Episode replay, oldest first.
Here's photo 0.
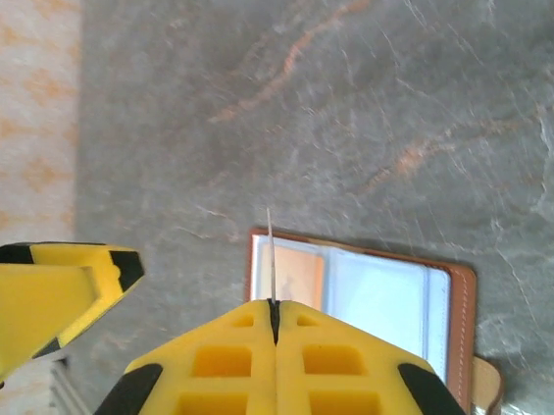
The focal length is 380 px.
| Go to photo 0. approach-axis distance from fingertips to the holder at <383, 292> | 8.6 cm |
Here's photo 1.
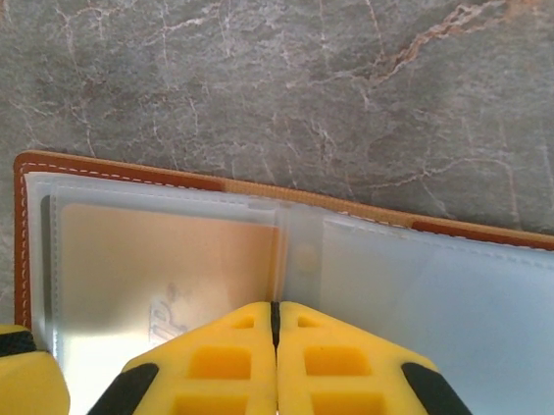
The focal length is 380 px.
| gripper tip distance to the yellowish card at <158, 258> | 3.4 cm |
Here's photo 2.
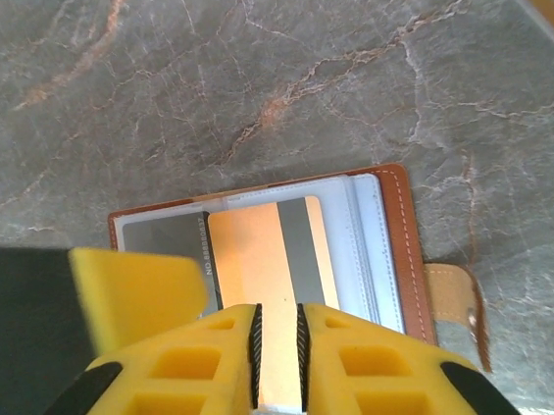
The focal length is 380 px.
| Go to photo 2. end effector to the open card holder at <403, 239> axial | 5.4 cm |
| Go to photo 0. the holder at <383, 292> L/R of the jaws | right |
